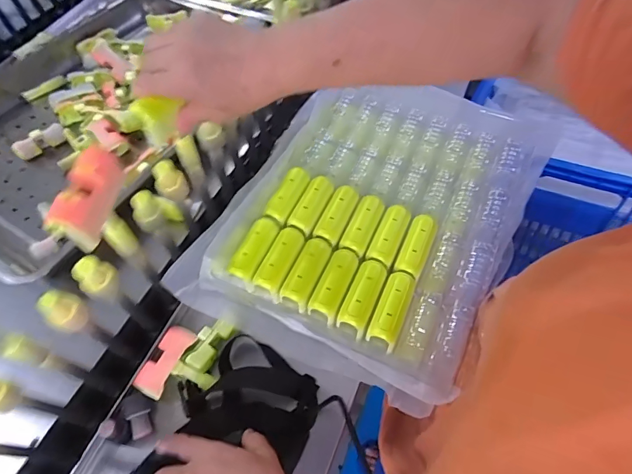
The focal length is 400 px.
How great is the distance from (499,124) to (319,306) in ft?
1.132

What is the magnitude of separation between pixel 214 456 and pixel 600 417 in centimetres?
28.2

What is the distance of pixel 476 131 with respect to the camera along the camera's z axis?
53.4 cm

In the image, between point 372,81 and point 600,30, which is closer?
point 600,30

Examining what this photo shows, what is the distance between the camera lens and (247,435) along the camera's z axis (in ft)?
1.294

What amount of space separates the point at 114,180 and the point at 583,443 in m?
0.355

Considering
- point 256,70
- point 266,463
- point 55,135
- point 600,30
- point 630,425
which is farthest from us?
point 55,135

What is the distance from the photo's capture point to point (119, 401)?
0.435m

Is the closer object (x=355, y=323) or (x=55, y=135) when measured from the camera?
(x=355, y=323)

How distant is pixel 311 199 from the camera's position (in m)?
0.459

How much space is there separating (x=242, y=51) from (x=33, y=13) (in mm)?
816

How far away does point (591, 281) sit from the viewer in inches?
10.03

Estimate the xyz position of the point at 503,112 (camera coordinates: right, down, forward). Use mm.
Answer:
(241, -160, 515)

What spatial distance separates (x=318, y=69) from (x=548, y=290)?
236 millimetres

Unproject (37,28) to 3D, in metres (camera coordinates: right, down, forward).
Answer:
(-0.592, -0.444, 0.853)

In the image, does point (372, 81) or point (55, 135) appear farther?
point (55, 135)

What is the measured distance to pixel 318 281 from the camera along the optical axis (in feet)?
1.337

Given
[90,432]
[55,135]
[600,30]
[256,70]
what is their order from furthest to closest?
[55,135] → [90,432] → [256,70] → [600,30]

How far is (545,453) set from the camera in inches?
8.76

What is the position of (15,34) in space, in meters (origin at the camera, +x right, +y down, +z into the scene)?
(-0.608, -0.411, 0.812)

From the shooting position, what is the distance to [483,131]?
532mm

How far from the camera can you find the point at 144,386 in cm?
44.5

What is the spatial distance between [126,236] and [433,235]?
0.311 metres
